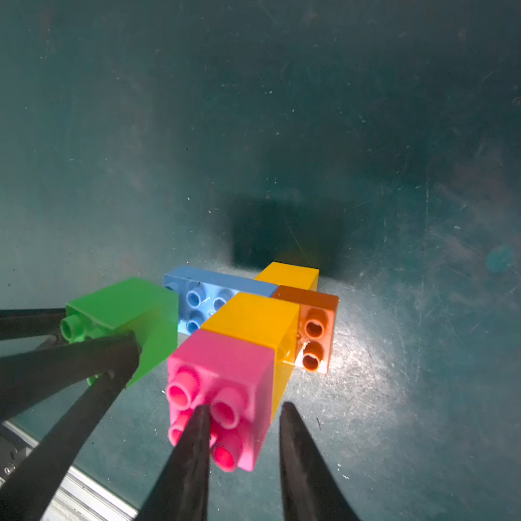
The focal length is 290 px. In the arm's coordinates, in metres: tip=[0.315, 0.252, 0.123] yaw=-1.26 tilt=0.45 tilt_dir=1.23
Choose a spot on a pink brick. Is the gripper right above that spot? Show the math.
Pink brick: at (222, 356)
Where the gripper would land: (237, 423)
Offset right in the image ≈ -0.006 m
Offset up in the image ≈ 0.020 m
Image right, in the arm's axes = (cos(yaw), sin(yaw)) = (cos(-1.26), sin(-1.26)) = (0.306, -0.952)
Image up, in the arm's axes = (-sin(yaw), cos(yaw)) = (0.952, 0.306)
Move = offset right × image right + offset up × image up = -0.006 × (0.306, -0.952) + 0.020 × (0.952, 0.306) = (0.017, 0.012) m
Target = tip + move = (0.315, 0.252) + (0.017, 0.012) = (0.332, 0.264) m
Distance to move = √(0.017² + 0.012²) = 0.021 m
Lined up (within 0.02 m)? 0.021 ≥ 0.02, so no
